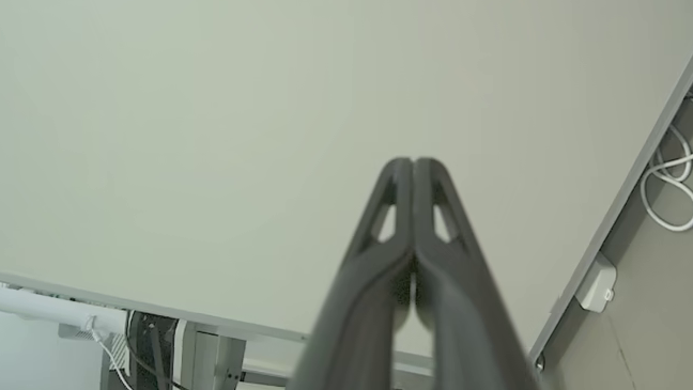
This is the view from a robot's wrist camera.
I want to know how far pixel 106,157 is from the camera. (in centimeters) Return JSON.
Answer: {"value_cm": 86.0}
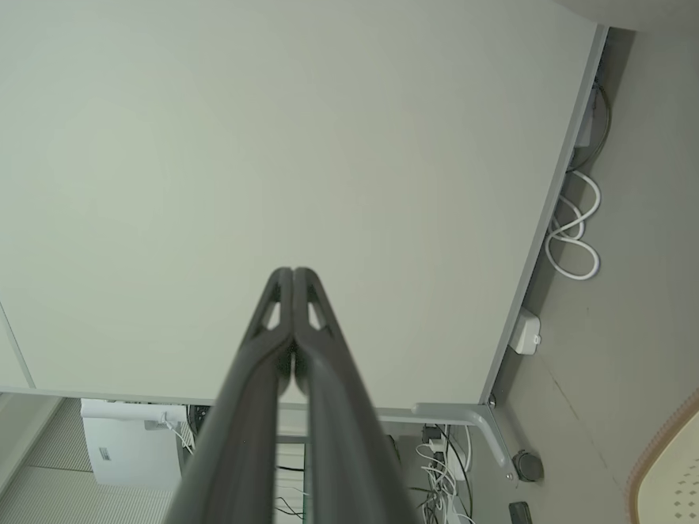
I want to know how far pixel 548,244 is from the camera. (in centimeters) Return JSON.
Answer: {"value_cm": 90.4}
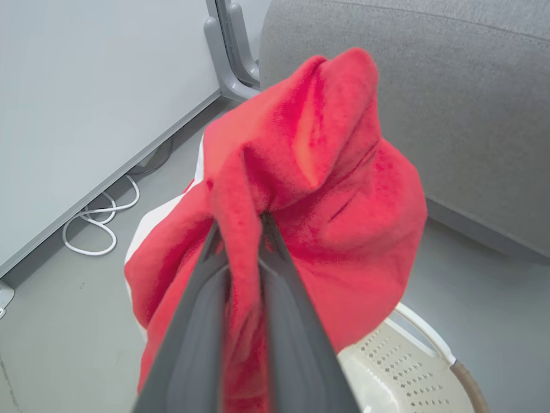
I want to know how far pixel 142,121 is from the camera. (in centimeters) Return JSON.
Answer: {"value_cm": 58.4}
